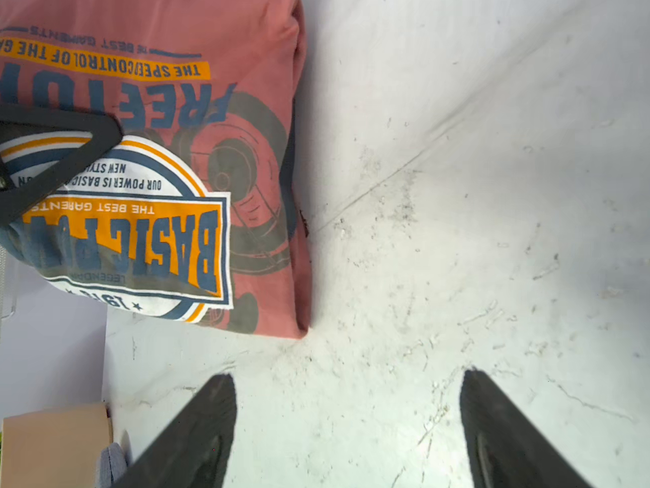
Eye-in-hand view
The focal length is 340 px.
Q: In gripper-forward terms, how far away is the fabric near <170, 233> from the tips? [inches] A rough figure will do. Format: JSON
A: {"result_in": 4}
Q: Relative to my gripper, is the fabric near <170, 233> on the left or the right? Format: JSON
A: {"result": "left"}
